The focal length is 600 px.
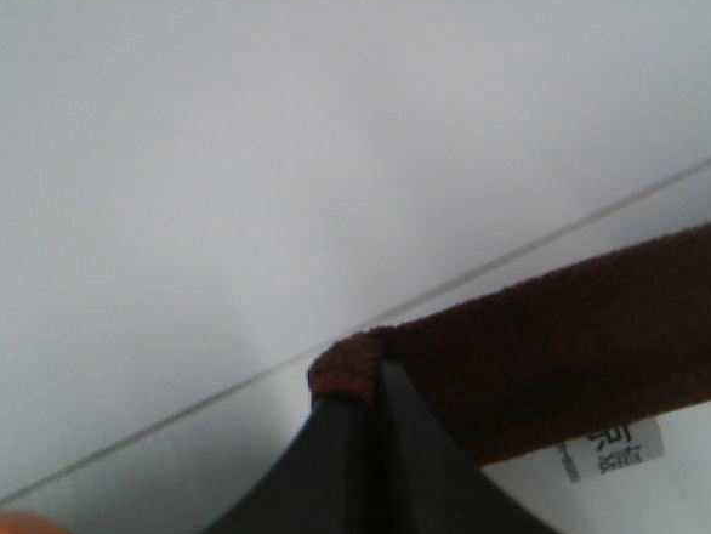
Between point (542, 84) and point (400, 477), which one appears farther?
point (542, 84)

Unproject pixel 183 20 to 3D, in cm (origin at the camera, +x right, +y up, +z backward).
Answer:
(-16.5, 23.7, -57.5)

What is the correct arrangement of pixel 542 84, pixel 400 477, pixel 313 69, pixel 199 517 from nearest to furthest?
pixel 400 477 → pixel 199 517 → pixel 542 84 → pixel 313 69

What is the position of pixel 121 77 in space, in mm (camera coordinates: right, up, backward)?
(-218, 178, -562)

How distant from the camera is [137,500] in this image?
1.301ft

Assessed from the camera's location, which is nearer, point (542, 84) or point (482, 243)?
point (482, 243)

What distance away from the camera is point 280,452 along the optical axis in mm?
385

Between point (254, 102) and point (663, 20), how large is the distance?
0.330 meters

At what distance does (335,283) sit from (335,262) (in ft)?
0.053

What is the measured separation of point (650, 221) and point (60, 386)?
1.393 ft

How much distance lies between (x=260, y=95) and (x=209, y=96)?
0.049 meters

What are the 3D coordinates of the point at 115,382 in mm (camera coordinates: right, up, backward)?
(-170, -82, -433)

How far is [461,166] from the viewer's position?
43.7cm

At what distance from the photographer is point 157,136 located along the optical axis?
52.3 centimetres

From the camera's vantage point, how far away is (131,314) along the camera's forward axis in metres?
0.453

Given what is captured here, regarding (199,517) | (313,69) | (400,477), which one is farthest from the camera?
(313,69)

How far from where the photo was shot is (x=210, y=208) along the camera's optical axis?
0.476m

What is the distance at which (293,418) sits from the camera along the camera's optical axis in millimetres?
391

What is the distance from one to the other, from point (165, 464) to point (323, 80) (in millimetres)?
319

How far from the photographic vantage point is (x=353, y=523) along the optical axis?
6.9cm

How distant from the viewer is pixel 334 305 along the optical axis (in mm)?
416

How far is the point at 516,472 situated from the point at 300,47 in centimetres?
38.6

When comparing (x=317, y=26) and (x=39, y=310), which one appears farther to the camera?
(x=317, y=26)
